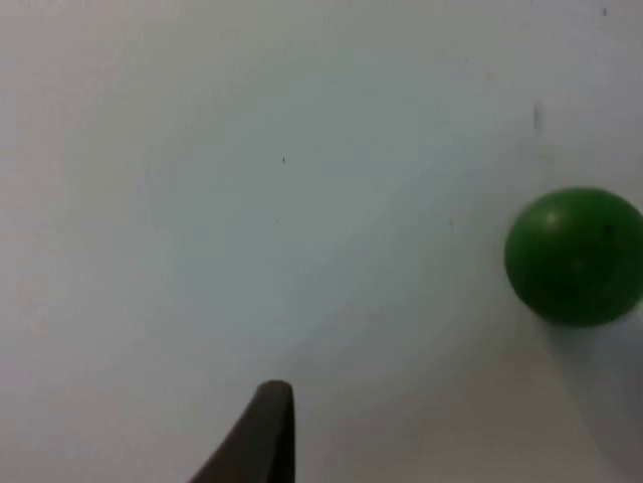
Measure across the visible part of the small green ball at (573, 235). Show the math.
Real size ≈ 4.1 cm
Opposite edges: (573, 187), (573, 326)
Apparent size = 326 - 187 = 139 px
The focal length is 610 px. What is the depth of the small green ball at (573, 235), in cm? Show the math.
Distance from the camera = focal length * real size / apparent size = 610 * 4.1 / 139 = 18.0 cm
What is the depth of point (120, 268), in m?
0.213
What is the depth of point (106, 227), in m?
0.219
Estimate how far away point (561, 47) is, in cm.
24.4
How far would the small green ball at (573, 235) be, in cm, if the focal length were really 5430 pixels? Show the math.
Distance from the camera = focal length * real size / apparent size = 5430 * 4.1 / 139 = 160.2 cm
